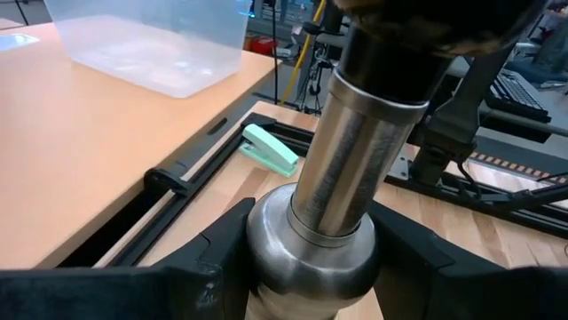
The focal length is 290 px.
[request] Compared with the surface at (x=147, y=68), is the surface at (x=342, y=227) farther from the camera? Write 1 for yes and 0 for no.
[reply] 0
[request] Can you tell if the point at (x=342, y=192) is closer to the camera than the surface at (x=51, y=199)? Write 1 for yes and 0 for no.
[reply] 1
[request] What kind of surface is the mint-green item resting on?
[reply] A light wooden tabletop
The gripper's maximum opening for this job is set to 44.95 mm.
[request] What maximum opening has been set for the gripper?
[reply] 44.95 mm
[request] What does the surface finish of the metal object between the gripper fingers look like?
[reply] It is a shiny, silvery metal with a smooth, reflective finish.
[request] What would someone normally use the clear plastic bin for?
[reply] Storing or carrying things
